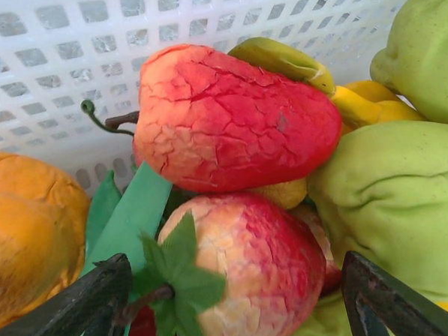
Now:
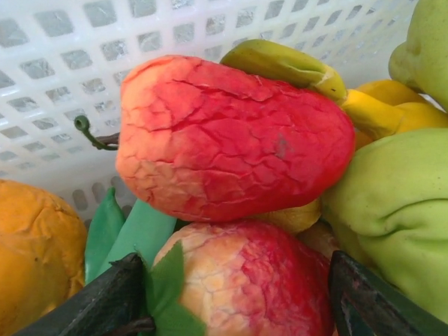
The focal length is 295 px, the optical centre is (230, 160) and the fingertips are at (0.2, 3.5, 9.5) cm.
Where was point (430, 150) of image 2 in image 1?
[401, 137]
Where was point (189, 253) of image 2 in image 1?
[196, 223]
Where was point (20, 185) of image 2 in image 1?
[33, 160]
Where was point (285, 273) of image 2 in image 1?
[279, 229]
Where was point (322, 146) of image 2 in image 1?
[314, 127]
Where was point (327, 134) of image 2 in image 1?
[319, 117]
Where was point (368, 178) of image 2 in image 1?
[349, 159]
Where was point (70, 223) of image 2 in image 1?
[79, 196]
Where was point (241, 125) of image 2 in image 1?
[249, 101]
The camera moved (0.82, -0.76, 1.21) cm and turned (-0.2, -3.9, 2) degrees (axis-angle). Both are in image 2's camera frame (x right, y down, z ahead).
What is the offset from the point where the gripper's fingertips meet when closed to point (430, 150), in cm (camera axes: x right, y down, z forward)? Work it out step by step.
In image 1: (401, 137)
Lens distortion: small
Without the rotation = (401, 137) rotated by (0.2, 3.9, -2) degrees = (428, 128)
Disparity in y = 128 − 150 = -22 px
Pixels from centre = 128 − 160 = -32 px
Depth = (focal length × move down − pixels from centre × move ahead) ÷ disparity = (295 × (-0.76) − (-32) × 1.21) ÷ (-22) = (-224.2 − (-38.72)) ÷ (-22) = -185.48 ÷ (-22) = 8.4 cm
Right of the camera = (x − centre x) × depth ÷ focal length = (430 − 230) × 8.4 ÷ 295 = 5.7 cm
Down from the camera = (y − centre y) × depth ÷ focal length = (150 − 160) × 8.4 ÷ 295 = -0.3 cm
From the fingertips = (right, down, depth) − fingertips = (5.7, -0.3, 8.4) − (0.2, 3.5, 9.5) = (5.5, -3.8, -1.1) cm
Between the fingers? no
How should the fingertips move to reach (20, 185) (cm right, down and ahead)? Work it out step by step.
In image 1: (33, 160)
Lens distortion: small
Without the rotation = (33, 160) rotated by (0.2, 3.9, -2) degrees = (61, 165)
Disparity in x = 61 − 20 = 41 px
Pixels from centre = 61 − 230 = -169 px
Depth = (focal length × move right − pixels from centre × move ahead) ÷ disparity = (295 × 0.82 − (-169) × 1.21) ÷ 41 = (241.9 − (-204.49)) ÷ 41 = 446.39 ÷ 41 = 10.9 cm
Right of the camera = (x − centre x) × depth ÷ focal length = (20 − 230) × 10.9 ÷ 295 = -7.8 cm
Down from the camera = (y − centre y) × depth ÷ focal length = (185 − 160) × 10.9 ÷ 295 = 0.9 cm
From the fingertips = (right, down, depth) − fingertips = (-7.8, 0.9, 10.9) − (0.2, 3.5, 9.5) = (-8.0, -2.6, 1.4) cm
Between the fingers? no
